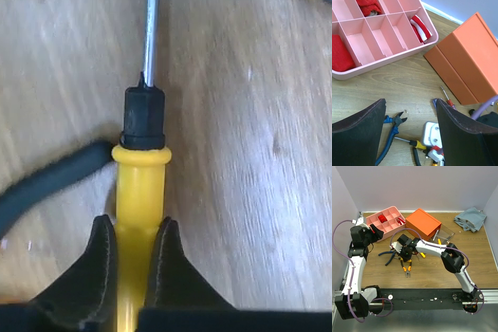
<question>how far apart the point at <90, 26> and the yellow-handled screwdriver at <136, 182></question>
<answer>As the crow flies, the point at <90, 26> to the yellow-handled screwdriver at <136, 182> is 5.3 cm.</answer>
<question>i need the depth for the point at <98, 272></question>
<answer>The camera is separated from the point at <98, 272> by 9.5 cm.</answer>
<question>If I'm looking through this camera, how far away is the yellow-handled screwdriver at <136, 182>?</question>
<answer>The z-distance from the camera to the yellow-handled screwdriver at <136, 182> is 12.5 cm.</answer>
<question>Determine whether the point at <19, 207> is located at a distance greater than 7 cm from the camera. Reply YES or NO.</question>
<answer>YES</answer>
<question>The point at <267, 284> vs the point at <315, 116>: is the first one nearer the camera? Reply YES or NO.</question>
<answer>NO</answer>
<question>How far does the point at <108, 176> lie from the point of view of this shot?</question>
<answer>The range from the camera to the point at <108, 176> is 15.2 cm.</answer>
<question>depth of the point at <90, 26></question>
<answer>The scene depth at the point at <90, 26> is 13.5 cm.</answer>
<question>I'm wondering how far the point at <98, 272> is from the point at <267, 284>.</question>
<answer>The distance separating the point at <267, 284> and the point at <98, 272> is roughly 9.1 cm.</answer>
